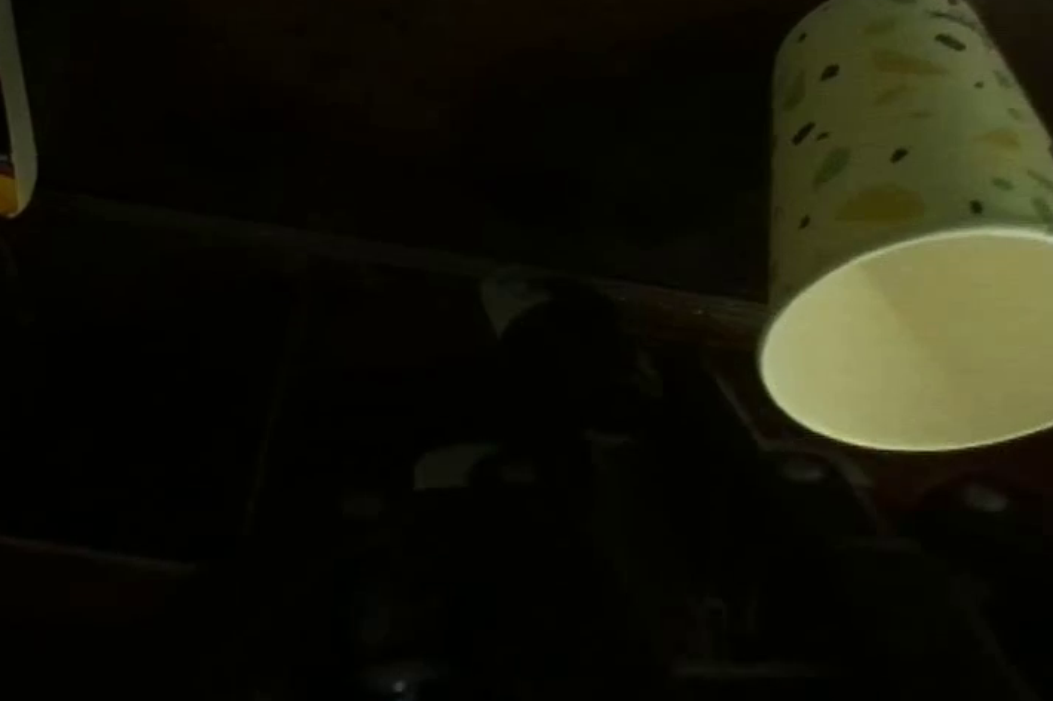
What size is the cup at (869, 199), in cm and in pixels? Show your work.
True size ≈ 12.1 cm
Edges: (777, 61), (1026, 433)
Apparent size = √((1026 − 777)² + (433 − 61)²) = 448 px
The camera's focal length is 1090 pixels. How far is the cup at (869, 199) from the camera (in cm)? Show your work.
Depth = focal length × true size ÷ apparent size = 1090 × 12.1 ÷ 448 = 29.4 cm
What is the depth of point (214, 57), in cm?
35.4
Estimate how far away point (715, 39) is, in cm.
32.8
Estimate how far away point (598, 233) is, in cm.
39.7
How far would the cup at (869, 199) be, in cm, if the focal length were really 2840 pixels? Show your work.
Depth = focal length × true size ÷ apparent size = 2840 × 12.1 ÷ 448 = 76.7 cm
